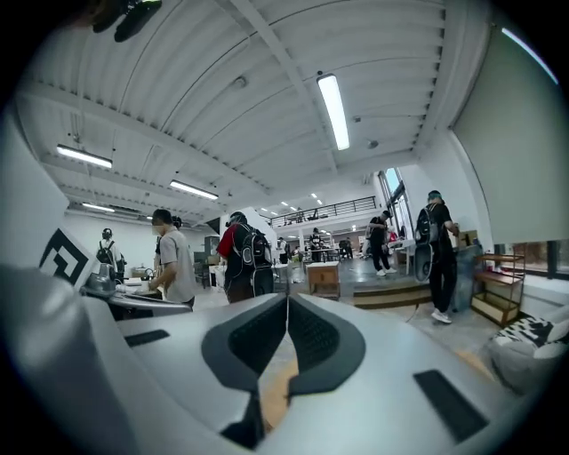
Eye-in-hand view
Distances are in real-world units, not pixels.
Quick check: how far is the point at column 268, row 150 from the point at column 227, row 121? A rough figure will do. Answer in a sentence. The real-world distance between the point at column 268, row 150 and the point at column 227, row 121 is approximately 0.9 m.
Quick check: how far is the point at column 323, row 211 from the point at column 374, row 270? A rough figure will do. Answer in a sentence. The real-world distance between the point at column 323, row 211 and the point at column 374, row 270 is approximately 2.9 m.
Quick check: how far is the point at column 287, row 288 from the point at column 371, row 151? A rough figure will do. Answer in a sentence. The real-world distance between the point at column 287, row 288 and the point at column 371, row 151 is approximately 3.6 m.
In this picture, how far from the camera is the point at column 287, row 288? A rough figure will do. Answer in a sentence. By my estimate, the point at column 287, row 288 is 3.1 m from the camera.
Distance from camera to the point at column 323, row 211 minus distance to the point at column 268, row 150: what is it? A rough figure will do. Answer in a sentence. The offset in depth of the point at column 323, row 211 relative to the point at column 268, row 150 is 3.1 m.
